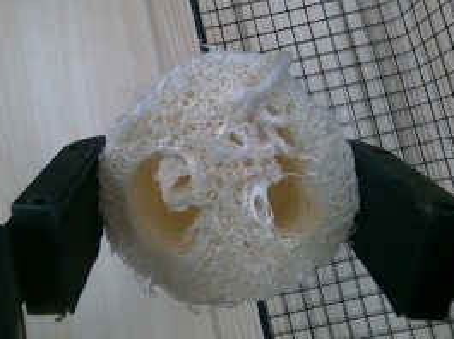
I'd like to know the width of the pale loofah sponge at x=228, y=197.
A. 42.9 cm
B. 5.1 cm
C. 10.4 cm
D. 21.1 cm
B
